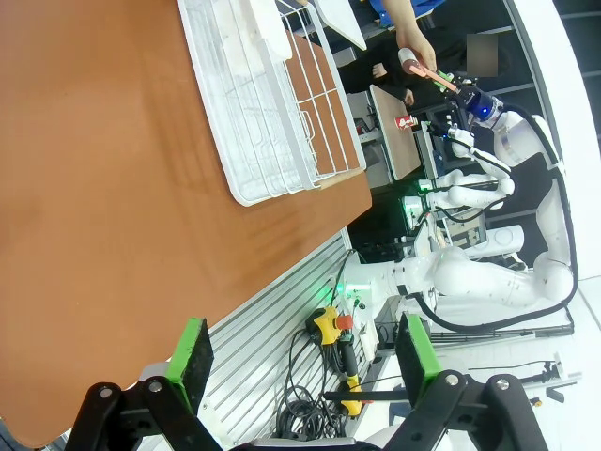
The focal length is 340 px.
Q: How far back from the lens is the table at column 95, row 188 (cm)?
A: Its depth is about 32.9 centimetres.
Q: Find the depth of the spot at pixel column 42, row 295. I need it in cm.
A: Depth: 25.5 centimetres.
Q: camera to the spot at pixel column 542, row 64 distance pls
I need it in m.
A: Estimated at 2.319 metres.
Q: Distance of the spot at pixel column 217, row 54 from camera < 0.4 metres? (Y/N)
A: N.
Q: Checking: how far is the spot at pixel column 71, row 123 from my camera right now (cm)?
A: Looks like 30.6 centimetres.
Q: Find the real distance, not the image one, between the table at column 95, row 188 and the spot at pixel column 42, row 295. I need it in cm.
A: Around 13.3 centimetres.
